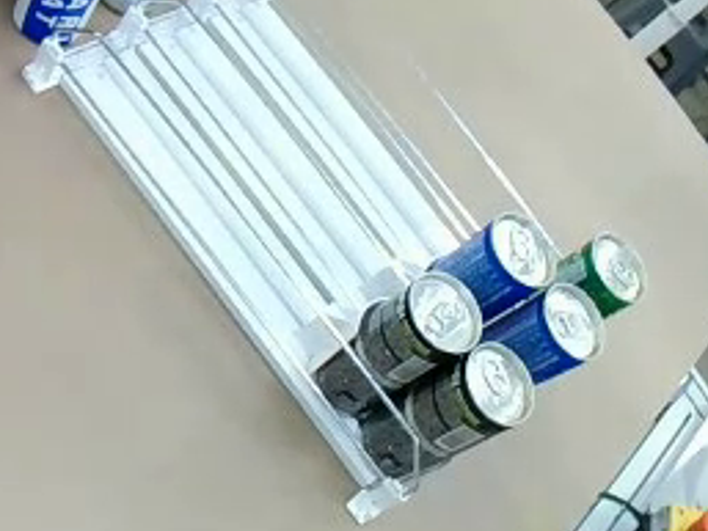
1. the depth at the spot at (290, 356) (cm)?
65.6 cm
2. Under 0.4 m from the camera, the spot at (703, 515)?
No
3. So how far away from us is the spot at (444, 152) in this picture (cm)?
84.6 cm
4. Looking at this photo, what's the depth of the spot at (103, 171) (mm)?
646 mm
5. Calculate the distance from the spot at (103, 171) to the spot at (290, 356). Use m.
0.175 m
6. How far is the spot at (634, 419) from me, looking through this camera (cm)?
83.7 cm
